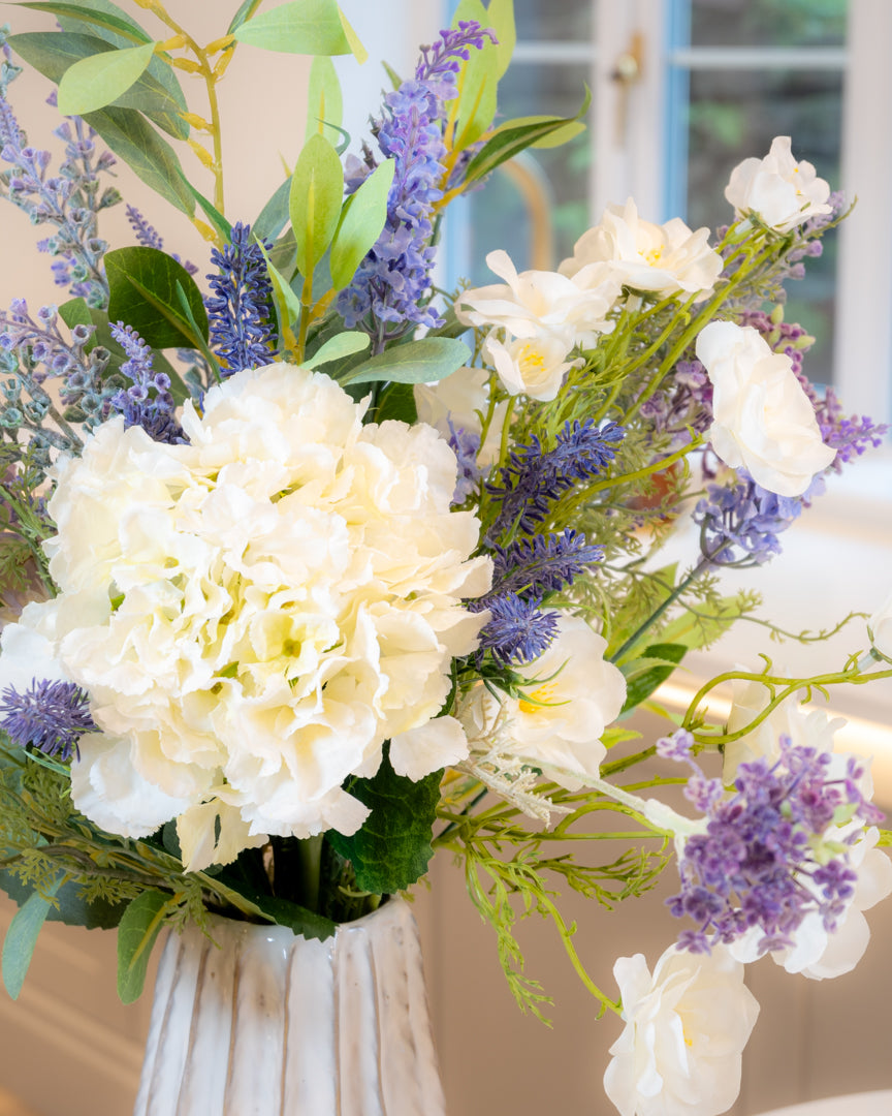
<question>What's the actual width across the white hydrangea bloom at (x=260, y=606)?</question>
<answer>around 162 mm</answer>
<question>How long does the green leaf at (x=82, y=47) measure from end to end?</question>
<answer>around 76 mm</answer>
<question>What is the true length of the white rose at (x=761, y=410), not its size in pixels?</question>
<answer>around 70 mm</answer>
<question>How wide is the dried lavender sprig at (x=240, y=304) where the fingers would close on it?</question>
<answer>around 22 mm</answer>
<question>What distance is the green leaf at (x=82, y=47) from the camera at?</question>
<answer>around 699 mm</answer>
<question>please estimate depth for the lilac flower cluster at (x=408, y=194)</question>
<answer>around 657 mm</answer>
